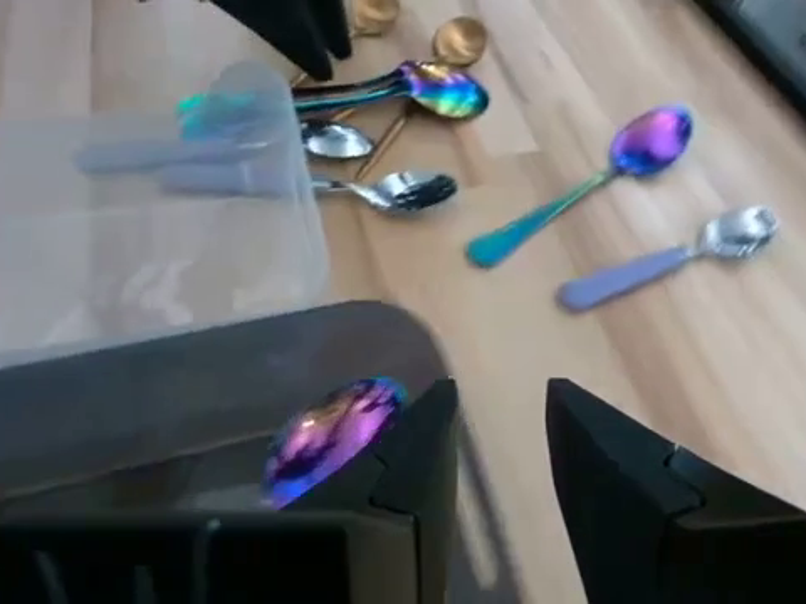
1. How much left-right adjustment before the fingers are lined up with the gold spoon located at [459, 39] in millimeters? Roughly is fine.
10 millimetres to the left
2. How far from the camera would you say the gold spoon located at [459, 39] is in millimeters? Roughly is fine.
399 millimetres
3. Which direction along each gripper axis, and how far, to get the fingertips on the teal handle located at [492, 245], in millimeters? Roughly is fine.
10 millimetres to the right, 23 millimetres down, 212 millimetres forward
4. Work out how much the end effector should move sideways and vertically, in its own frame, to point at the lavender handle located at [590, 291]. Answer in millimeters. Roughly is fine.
64 millimetres to the right, 44 millimetres down
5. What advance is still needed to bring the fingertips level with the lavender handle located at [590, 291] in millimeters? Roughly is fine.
193 millimetres
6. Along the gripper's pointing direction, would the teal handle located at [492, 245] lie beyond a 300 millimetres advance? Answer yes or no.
no
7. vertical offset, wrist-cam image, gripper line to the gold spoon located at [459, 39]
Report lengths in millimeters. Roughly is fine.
99 millimetres up
